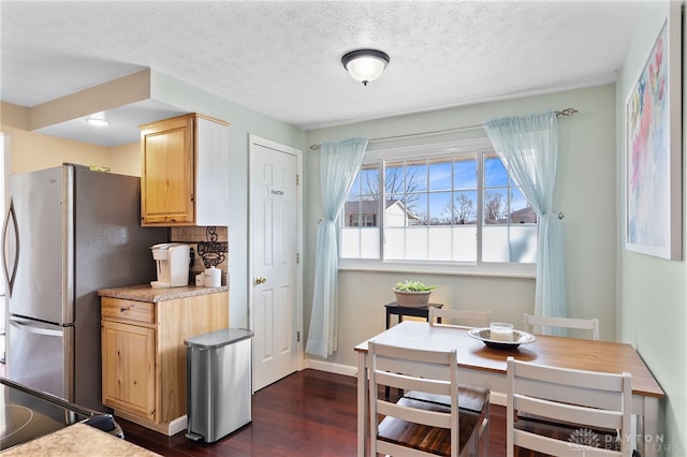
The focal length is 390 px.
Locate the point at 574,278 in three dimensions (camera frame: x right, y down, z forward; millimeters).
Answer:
(1785, 385, 2982)

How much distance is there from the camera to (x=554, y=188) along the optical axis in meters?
3.06

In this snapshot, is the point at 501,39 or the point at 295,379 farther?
the point at 295,379

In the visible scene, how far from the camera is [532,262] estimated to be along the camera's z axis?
3184 millimetres

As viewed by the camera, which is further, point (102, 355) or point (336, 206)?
point (336, 206)

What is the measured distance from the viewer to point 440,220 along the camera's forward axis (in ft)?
11.8

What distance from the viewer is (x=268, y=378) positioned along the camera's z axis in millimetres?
3643

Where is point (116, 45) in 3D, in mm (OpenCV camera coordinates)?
(-1375, -1109, 2342)

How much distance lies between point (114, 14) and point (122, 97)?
0.88 metres

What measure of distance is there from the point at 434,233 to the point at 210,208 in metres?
1.99

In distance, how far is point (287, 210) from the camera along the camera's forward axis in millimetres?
3945

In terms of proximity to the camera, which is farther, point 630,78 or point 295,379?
point 295,379

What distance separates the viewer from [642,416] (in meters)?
1.46

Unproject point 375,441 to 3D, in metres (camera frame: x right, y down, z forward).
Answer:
(0.14, 0.95, 1.73)

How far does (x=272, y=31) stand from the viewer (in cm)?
218

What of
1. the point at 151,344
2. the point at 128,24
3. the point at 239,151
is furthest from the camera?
the point at 239,151

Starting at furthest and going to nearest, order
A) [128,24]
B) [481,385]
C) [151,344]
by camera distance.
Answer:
[151,344] > [128,24] > [481,385]

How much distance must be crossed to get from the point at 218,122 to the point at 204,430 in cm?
229

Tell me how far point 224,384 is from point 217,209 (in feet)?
4.37

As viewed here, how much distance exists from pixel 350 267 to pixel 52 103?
2992 mm

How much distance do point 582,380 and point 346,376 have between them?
283 cm

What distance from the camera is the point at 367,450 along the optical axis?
6.84 feet

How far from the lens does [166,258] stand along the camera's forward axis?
3111mm
